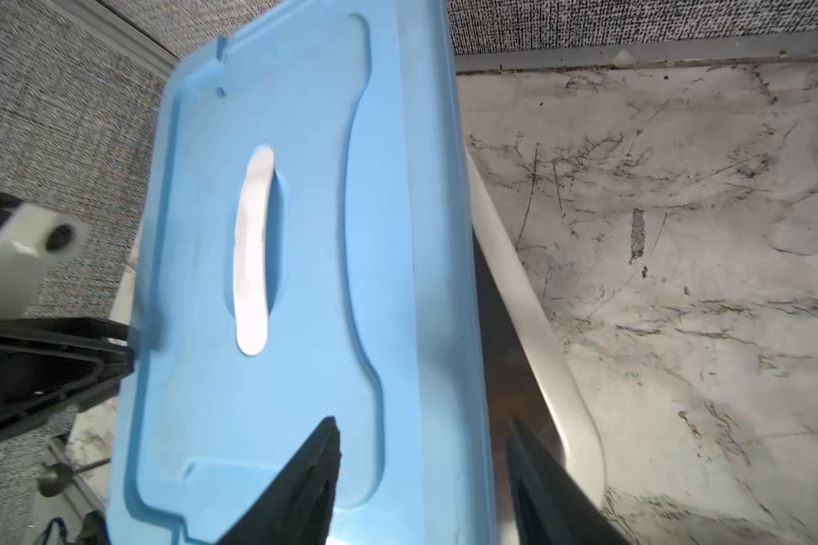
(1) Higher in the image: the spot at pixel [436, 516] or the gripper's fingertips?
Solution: The gripper's fingertips are higher in the image.
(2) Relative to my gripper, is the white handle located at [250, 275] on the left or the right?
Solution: Easy: left.
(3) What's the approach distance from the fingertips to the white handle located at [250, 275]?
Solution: About 88 millimeters, forward only.
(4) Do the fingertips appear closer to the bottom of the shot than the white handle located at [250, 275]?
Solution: Yes.
